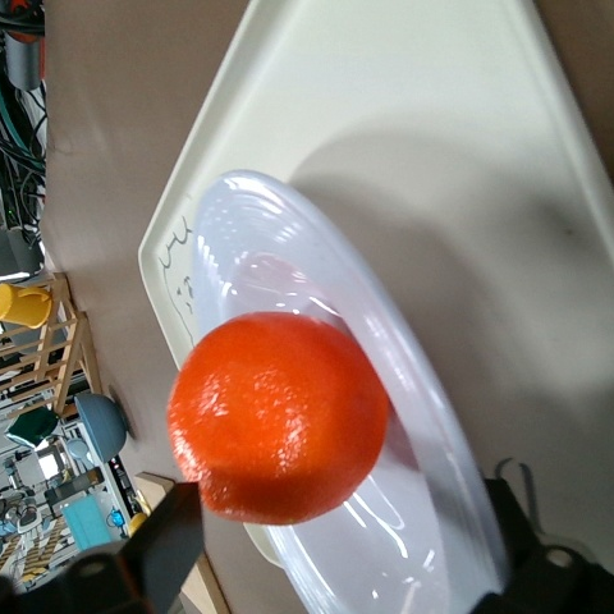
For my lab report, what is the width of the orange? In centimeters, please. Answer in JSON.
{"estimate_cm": 7.4}
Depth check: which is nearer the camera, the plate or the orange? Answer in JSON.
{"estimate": "plate"}
